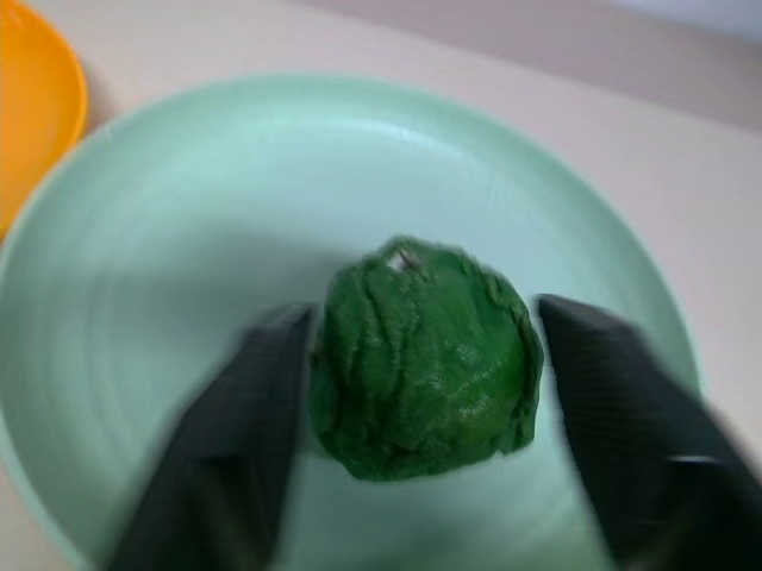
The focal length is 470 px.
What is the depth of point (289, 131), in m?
0.190
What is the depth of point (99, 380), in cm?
12.0
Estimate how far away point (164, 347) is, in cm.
12.9
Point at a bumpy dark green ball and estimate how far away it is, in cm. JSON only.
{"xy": [422, 357], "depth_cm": 8.9}
